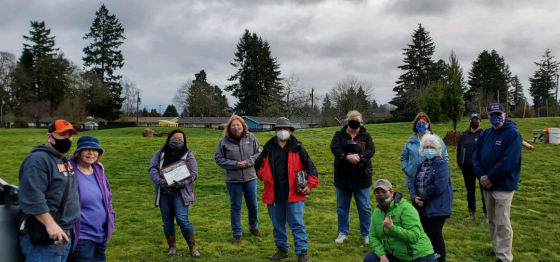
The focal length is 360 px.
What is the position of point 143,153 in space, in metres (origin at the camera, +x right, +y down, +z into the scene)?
(-6.04, 0.98, 16.03)

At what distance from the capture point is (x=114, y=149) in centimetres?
1697

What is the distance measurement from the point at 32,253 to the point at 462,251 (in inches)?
217

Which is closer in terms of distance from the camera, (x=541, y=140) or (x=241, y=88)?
(x=541, y=140)

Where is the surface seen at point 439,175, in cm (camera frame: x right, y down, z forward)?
(197, 55, 454)

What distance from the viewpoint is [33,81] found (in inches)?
2238

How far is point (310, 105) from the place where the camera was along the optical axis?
5545 centimetres

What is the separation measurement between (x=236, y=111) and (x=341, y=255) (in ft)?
184

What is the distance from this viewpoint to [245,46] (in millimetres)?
59844

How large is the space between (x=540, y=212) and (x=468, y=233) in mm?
2698

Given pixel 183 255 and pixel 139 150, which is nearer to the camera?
pixel 183 255

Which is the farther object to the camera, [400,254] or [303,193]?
[303,193]

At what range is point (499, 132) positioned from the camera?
5029mm

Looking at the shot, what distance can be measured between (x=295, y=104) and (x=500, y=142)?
49.4 meters

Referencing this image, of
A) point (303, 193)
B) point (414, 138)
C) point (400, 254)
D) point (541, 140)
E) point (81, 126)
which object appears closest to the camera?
point (400, 254)

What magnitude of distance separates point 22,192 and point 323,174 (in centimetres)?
966

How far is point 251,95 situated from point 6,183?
55.7 m

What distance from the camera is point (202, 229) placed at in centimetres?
692

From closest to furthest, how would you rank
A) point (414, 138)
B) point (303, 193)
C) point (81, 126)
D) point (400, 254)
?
point (400, 254)
point (303, 193)
point (414, 138)
point (81, 126)

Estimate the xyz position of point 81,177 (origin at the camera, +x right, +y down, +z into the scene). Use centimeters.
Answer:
(-200, 46, 364)

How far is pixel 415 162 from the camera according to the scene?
5.95 metres

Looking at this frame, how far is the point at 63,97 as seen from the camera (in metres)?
57.8

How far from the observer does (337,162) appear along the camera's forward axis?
6058 millimetres
